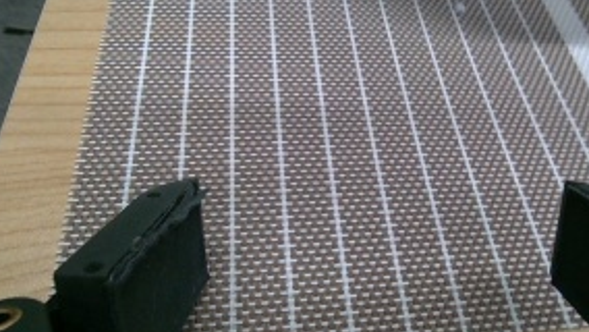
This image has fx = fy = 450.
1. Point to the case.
This photo doesn't show any case.
2. Give the pixel coordinates of the placemat.
x=368, y=140
